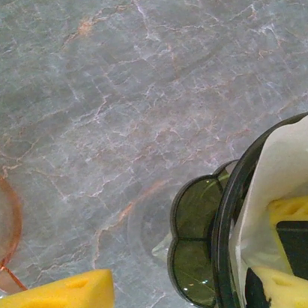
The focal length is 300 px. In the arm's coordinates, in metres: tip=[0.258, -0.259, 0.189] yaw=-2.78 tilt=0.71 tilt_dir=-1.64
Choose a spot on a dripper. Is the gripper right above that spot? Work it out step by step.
Dripper: pixel (226, 218)
Spot straight below the gripper: (114, 248)
Gap right in the picture ≈ 0.013 m
Gap up in the picture ≈ 0.020 m
Picture right, in the arm's axes = (cos(yaw), sin(yaw)) = (cos(-2.78), sin(-2.78)) = (-0.935, -0.354)
Picture up, in the arm's axes = (-sin(yaw), cos(yaw)) = (0.354, -0.935)
Move = gap right × picture right + gap up × picture up = 0.013 × (-0.935, -0.354) + 0.020 × (0.354, -0.935) = (-0.005, -0.023) m
Goal = tip + move = (0.258, -0.259) + (-0.005, -0.023) = (0.253, -0.282) m
Distance to move = √((-0.005)² + (-0.023)²) = 0.024 m
Lined up (within 0.02 m)? 0.024 ≥ 0.02, so no
